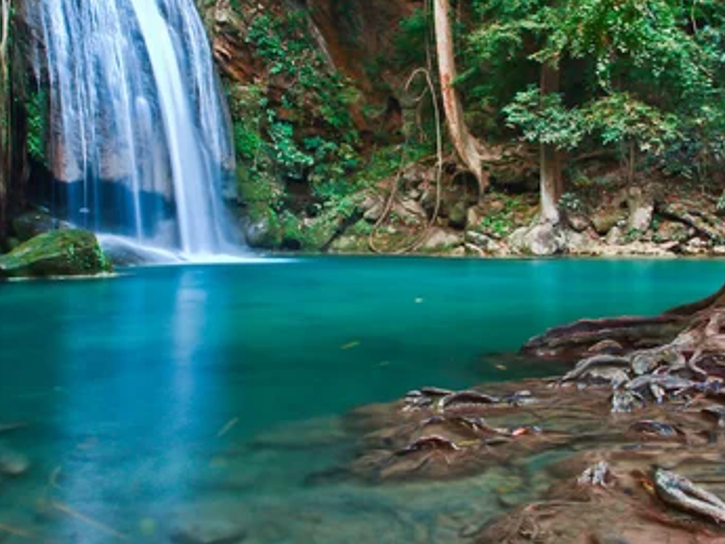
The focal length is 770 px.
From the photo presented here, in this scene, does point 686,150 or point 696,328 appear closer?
point 696,328

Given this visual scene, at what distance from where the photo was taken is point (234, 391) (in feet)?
16.6

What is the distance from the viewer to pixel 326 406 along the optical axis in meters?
4.53

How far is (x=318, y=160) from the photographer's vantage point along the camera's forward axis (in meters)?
22.5

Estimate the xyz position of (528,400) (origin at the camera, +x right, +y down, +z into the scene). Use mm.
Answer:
(924, 708, 4294)

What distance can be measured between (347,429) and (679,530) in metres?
1.86

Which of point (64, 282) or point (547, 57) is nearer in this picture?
point (64, 282)

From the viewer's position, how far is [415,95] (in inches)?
916

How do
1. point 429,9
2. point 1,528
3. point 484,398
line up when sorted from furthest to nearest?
point 429,9 > point 484,398 > point 1,528

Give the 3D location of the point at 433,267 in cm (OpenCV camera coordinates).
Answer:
(143, -9, 1537)

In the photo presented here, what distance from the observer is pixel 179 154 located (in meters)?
19.1

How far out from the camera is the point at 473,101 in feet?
72.9

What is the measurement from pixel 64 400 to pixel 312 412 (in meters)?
1.61

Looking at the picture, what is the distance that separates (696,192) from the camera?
19.6 metres

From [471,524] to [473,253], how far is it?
16.8m

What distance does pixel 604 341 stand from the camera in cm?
558

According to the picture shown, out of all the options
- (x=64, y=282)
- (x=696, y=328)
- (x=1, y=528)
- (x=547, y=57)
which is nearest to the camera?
(x=1, y=528)

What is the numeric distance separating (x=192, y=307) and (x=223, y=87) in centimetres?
1335

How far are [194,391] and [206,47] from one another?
17.5 m

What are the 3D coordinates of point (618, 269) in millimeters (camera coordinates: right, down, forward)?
(4890, -42, 14492)

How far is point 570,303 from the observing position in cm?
943

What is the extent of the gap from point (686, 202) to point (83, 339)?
16.4 meters
